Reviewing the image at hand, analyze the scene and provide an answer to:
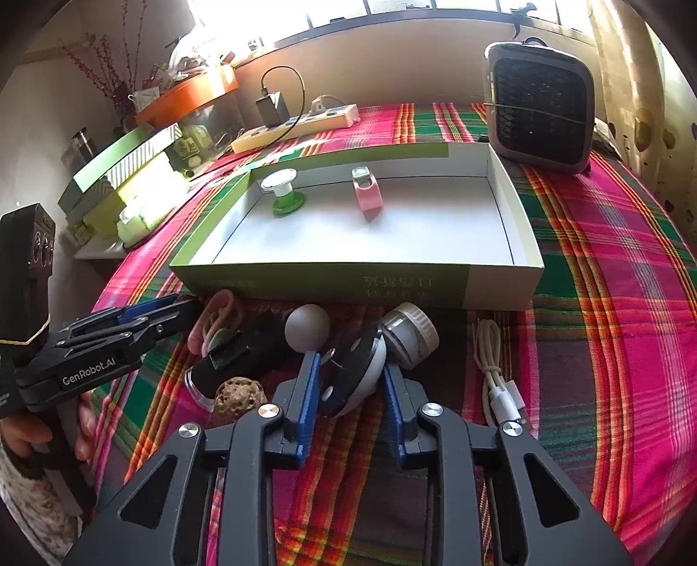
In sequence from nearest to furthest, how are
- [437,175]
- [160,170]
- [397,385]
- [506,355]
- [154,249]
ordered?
[397,385] → [506,355] → [437,175] → [154,249] → [160,170]

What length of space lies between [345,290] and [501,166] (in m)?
0.14

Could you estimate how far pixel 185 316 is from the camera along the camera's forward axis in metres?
0.16

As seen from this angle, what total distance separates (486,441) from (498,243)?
5.23 inches

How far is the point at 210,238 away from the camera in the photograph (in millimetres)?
215

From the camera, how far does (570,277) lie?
12.7 centimetres

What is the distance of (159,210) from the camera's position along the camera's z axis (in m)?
0.34

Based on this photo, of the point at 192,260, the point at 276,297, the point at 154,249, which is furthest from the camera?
the point at 154,249

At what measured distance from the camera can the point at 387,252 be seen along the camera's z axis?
0.18 m

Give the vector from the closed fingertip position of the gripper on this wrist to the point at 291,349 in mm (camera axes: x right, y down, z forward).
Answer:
(-31, -5, 11)

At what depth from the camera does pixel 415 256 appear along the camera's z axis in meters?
0.17

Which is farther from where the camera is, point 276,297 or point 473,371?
point 276,297

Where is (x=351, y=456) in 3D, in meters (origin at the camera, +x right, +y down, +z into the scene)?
(0.002, 0.074, 0.105)

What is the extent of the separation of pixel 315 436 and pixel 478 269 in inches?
4.24

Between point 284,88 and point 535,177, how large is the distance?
0.60 metres

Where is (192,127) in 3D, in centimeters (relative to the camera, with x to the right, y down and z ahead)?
(-36.1, -38.6, 46.4)

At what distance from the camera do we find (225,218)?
0.756ft

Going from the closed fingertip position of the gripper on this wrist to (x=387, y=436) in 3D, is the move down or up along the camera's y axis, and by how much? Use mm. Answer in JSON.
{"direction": "down", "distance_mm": 28}

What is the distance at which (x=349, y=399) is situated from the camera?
0.324 feet

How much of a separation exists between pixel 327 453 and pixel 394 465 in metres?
0.03

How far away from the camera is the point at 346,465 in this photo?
0.336ft

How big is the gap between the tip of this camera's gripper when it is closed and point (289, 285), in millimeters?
58

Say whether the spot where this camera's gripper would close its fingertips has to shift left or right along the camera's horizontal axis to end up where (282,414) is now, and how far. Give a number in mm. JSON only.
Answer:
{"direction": "left", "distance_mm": 21}

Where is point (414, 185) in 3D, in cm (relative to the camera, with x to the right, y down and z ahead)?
(6.0, -9.3, 21.7)

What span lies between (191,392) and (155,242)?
29.5cm

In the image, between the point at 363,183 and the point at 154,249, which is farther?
the point at 154,249

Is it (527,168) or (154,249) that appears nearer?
(527,168)
